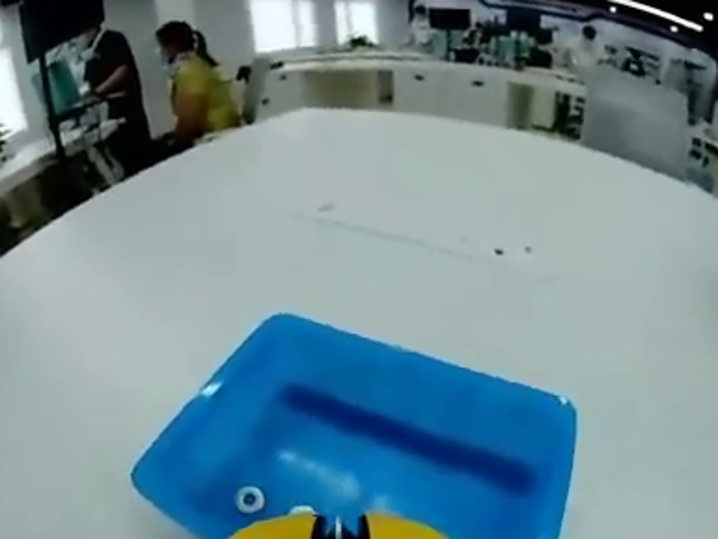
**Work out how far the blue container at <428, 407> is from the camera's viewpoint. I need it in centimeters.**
19.2

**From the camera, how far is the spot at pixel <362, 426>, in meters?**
0.207

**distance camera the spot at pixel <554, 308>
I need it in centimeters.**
29.5

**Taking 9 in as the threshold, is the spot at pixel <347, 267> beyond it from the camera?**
yes

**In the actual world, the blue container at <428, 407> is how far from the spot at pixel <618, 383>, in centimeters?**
15.2

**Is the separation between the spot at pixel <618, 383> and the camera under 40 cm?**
yes

